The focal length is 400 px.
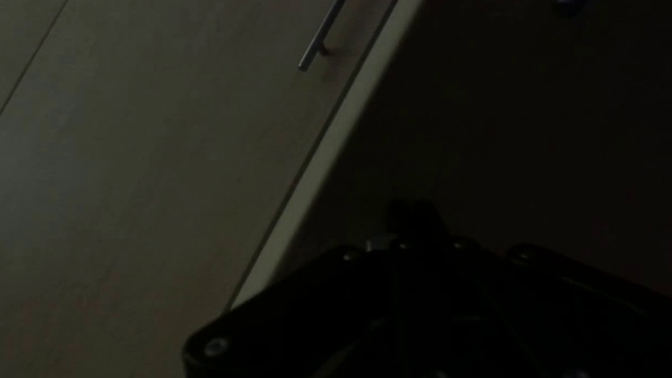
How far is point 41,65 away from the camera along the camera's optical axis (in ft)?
1.748

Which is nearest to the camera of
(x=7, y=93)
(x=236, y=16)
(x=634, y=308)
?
(x=634, y=308)

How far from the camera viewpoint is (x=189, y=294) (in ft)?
1.446

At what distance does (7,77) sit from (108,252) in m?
0.293

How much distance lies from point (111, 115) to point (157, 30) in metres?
0.120

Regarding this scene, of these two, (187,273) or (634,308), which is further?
(187,273)

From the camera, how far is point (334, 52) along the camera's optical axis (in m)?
0.456

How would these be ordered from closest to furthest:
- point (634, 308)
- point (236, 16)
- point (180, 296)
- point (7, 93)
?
point (634, 308) → point (180, 296) → point (236, 16) → point (7, 93)

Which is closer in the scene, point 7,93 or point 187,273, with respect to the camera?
point 187,273

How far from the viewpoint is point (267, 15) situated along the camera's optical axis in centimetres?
47.8

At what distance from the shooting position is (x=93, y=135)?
1.631 ft

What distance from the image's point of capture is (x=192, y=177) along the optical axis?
461mm

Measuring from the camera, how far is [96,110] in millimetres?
502

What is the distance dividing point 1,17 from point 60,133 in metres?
0.209

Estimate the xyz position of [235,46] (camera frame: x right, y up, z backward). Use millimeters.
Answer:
(-120, 170, -479)

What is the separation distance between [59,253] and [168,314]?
0.163 m

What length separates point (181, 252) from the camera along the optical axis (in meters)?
0.450

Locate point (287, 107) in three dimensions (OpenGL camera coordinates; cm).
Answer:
(-5.5, 9.2, -45.4)

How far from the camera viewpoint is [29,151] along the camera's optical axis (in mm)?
515

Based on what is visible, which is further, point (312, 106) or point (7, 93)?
point (7, 93)

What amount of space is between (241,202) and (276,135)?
0.277 ft

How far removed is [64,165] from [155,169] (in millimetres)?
127

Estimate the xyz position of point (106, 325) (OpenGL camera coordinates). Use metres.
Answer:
(-0.258, -0.154, -0.454)
